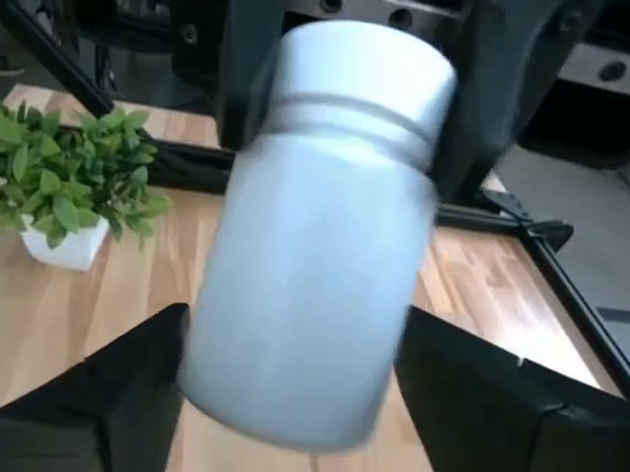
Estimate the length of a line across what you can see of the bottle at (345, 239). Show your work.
True size ≈ 3.8 cm
Edges: (224, 205), (420, 261)
Size in pixels = sqrt((420 - 224)^2 + (261 - 205)^2) = 204 px
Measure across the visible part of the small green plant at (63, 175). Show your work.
True size ≈ 9.2 cm
Edges: (57, 244), (68, 129)
Size in pixels = sqrt((68 - 57)^2 + (244 - 129)^2) = 116 px
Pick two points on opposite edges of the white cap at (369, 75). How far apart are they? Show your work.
True size ≈ 3.1 cm
Edges: (278, 53), (451, 96)
Size in pixels = sqrt((451 - 278)^2 + (96 - 53)^2) = 178 px
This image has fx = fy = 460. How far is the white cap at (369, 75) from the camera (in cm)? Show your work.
Distance = focal length * true size / size in pixels = 460 * 3.1 / 178 = 8.0 cm
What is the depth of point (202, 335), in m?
0.086
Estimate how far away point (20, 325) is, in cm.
37.8
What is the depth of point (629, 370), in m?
0.469
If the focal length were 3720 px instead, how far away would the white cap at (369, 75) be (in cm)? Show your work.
Distance = focal length * true size / size in pixels = 3720 * 3.1 / 178 = 64.8 cm
